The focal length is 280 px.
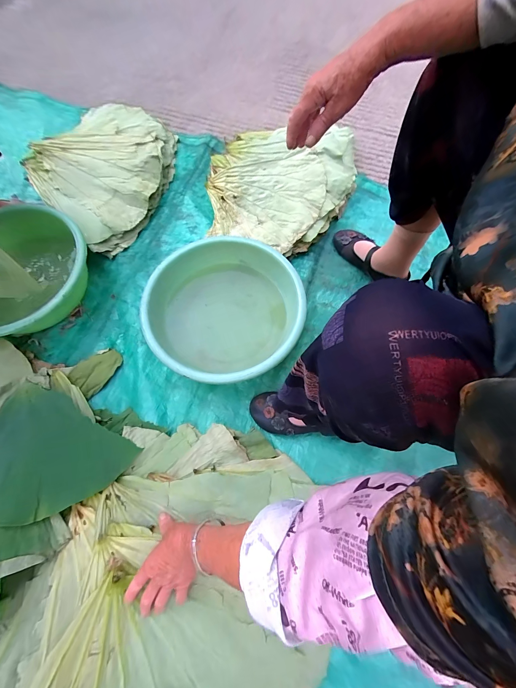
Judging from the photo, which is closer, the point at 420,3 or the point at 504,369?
the point at 504,369

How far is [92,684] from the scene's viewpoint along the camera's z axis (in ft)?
1.28

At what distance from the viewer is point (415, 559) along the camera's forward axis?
153mm

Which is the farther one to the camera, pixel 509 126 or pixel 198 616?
pixel 198 616

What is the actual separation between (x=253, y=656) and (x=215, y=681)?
0.06 metres

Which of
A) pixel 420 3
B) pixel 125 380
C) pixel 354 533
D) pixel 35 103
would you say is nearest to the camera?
pixel 354 533

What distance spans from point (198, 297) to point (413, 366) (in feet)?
1.83

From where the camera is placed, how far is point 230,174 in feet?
2.50

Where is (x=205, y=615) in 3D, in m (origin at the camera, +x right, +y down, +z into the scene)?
(-0.083, 0.432, 0.440)

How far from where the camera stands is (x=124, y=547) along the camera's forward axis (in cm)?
44.6

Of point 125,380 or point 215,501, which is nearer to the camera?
point 215,501

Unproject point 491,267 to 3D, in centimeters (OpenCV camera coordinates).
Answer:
(17.7, -5.8, 21.0)

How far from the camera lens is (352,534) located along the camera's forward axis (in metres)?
0.19

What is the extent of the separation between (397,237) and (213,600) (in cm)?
76.1

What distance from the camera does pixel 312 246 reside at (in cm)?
75.7

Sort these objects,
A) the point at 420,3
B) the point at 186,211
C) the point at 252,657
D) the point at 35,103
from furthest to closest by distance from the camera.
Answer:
the point at 35,103 > the point at 186,211 > the point at 252,657 > the point at 420,3

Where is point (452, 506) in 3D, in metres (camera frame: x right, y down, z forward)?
(0.109, 0.091, 0.155)

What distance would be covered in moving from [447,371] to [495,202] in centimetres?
16.7

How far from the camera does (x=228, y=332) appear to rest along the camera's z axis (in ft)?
2.14

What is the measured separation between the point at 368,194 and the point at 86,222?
80.5 cm

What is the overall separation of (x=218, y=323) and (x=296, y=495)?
1.293ft

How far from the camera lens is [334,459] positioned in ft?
1.84

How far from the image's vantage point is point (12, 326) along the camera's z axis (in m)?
0.56
